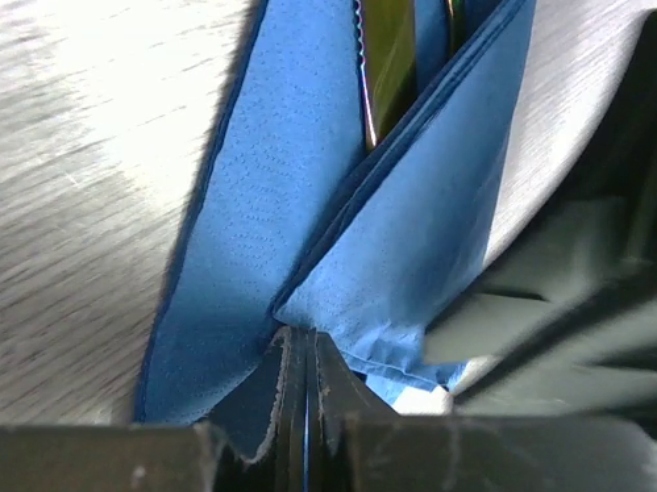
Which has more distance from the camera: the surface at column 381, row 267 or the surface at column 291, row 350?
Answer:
the surface at column 381, row 267
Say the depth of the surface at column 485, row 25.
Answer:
roughly 14.1 centimetres
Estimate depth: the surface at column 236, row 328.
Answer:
roughly 12.9 centimetres
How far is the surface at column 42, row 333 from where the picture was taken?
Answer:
roughly 9.5 centimetres
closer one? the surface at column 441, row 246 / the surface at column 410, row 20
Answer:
the surface at column 410, row 20
